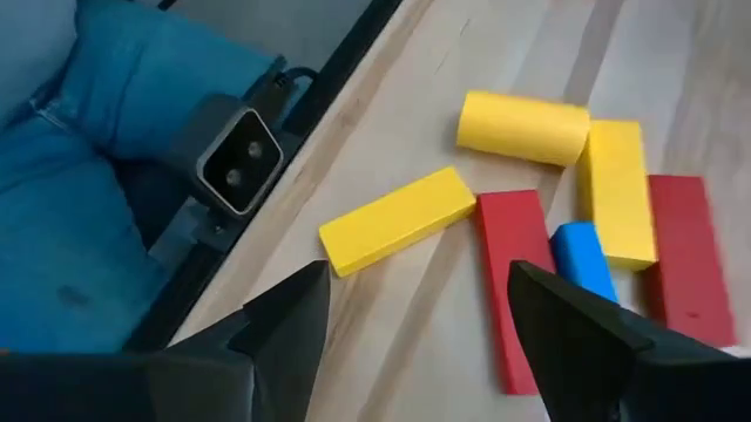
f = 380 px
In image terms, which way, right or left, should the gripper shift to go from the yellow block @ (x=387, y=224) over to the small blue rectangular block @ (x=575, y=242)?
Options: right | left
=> right
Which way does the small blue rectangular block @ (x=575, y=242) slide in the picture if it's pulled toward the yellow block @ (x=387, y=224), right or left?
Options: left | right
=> left
